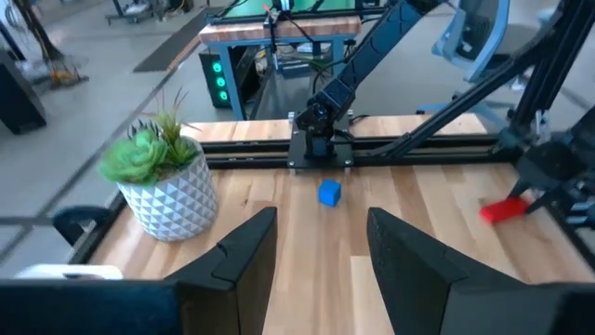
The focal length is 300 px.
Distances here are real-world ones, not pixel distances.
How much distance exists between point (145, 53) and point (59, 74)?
3.341ft

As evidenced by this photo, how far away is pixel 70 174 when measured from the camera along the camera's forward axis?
216.1 centimetres

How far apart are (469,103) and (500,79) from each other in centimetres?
5.5

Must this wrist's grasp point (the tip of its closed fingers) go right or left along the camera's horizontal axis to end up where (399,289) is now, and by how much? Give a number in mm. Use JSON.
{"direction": "right", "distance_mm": 17}

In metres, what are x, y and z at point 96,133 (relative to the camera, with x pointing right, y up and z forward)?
(-1.759, 0.318, 2.583)

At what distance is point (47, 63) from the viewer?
143.77 inches

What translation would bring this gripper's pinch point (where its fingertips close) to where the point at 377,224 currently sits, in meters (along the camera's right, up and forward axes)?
(0.014, 0.002, -0.015)

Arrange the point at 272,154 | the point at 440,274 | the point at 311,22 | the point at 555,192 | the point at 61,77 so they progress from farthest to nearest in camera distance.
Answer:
1. the point at 61,77
2. the point at 311,22
3. the point at 272,154
4. the point at 555,192
5. the point at 440,274

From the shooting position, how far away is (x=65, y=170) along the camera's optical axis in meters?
2.196

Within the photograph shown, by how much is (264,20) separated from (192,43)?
3.066 metres

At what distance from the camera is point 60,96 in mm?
3250

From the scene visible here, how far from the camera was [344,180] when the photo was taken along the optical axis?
0.576 metres

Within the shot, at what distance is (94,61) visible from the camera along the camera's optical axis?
394.5 centimetres

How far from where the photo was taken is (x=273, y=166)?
0.619 m

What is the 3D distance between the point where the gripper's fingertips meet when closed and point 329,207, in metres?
0.423

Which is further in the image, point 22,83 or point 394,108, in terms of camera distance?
point 22,83

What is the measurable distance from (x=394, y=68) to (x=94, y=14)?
5.424 metres

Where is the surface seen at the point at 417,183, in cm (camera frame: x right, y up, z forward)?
(21.7, -2.5, 55.2)

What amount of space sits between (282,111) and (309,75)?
0.596 meters

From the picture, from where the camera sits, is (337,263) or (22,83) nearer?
(337,263)

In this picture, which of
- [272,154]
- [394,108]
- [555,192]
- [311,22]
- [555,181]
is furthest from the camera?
[394,108]

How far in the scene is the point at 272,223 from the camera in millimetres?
91

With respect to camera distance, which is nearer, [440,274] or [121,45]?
[440,274]

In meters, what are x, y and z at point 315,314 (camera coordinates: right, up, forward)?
(0.021, -0.185, 0.387)

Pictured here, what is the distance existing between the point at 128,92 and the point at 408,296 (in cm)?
369.5

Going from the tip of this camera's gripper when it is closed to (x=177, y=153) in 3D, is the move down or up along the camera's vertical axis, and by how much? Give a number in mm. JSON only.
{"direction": "up", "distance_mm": 44}

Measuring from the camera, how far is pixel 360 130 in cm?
69.8
